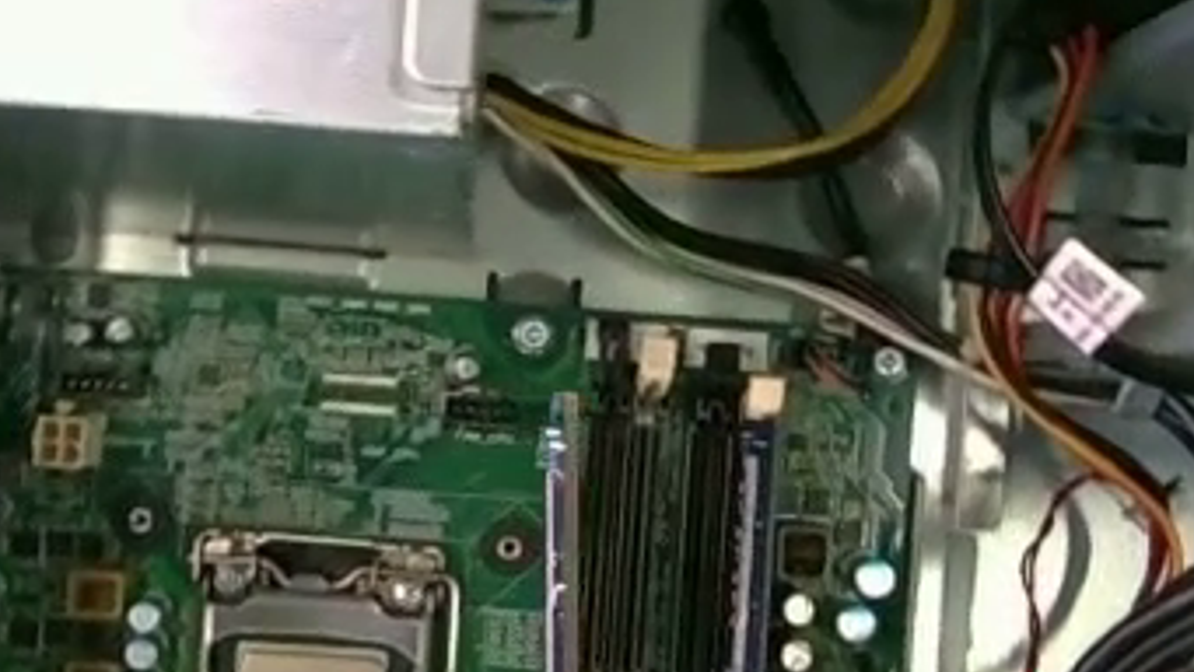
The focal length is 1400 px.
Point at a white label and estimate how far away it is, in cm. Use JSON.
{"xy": [1083, 295], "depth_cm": 20.4}
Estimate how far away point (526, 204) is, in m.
0.294
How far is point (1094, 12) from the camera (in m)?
0.237
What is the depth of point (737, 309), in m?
0.290
